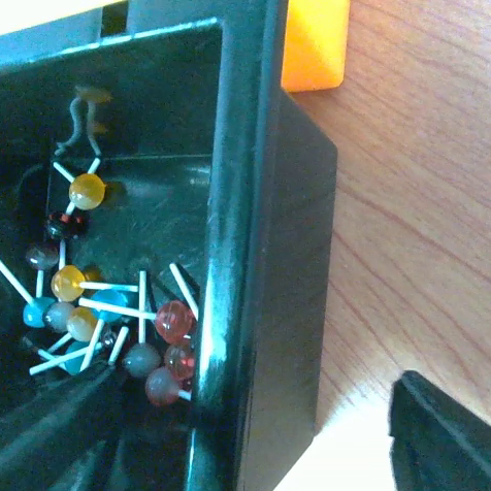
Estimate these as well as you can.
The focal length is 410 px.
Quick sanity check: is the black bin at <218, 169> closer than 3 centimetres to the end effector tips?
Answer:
no
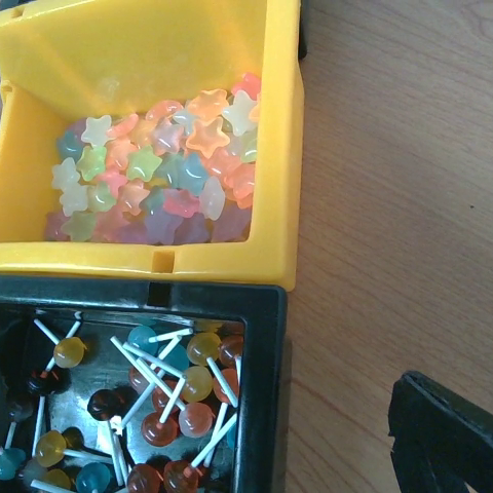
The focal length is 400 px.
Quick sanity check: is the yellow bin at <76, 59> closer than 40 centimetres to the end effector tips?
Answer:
yes
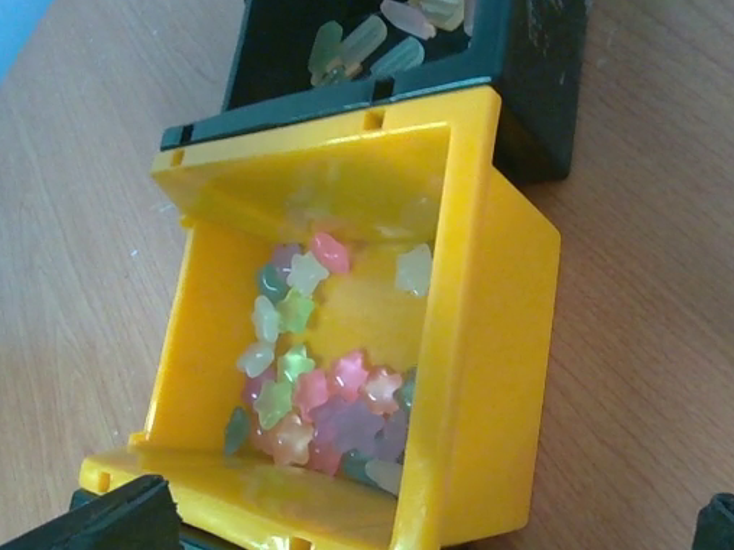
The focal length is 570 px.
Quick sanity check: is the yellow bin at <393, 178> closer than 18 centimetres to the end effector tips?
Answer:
yes
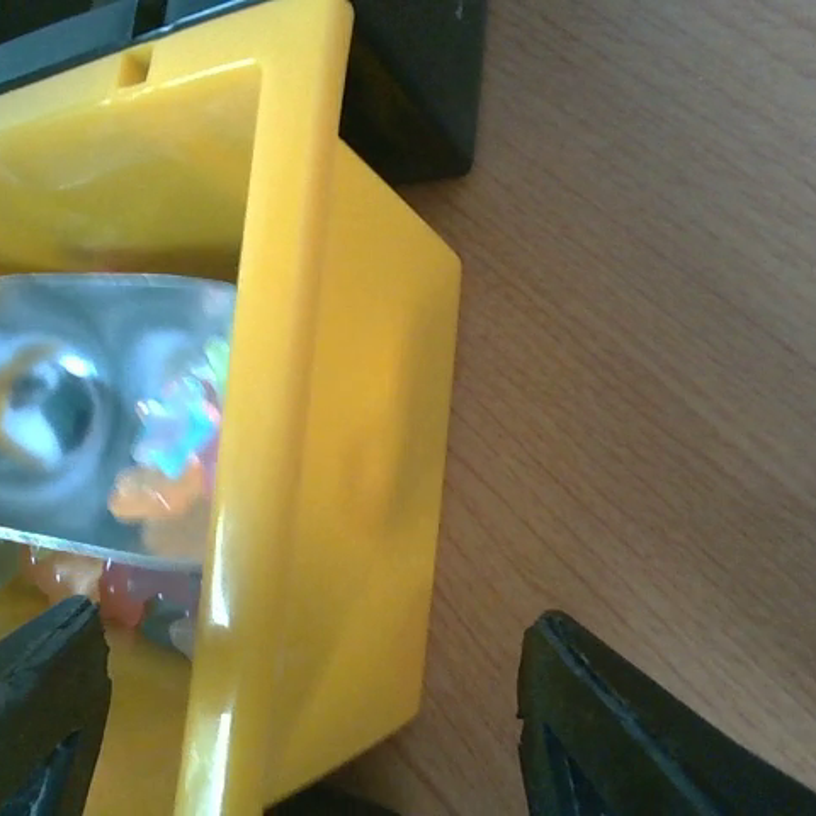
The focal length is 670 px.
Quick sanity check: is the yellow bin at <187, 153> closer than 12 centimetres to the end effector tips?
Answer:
yes
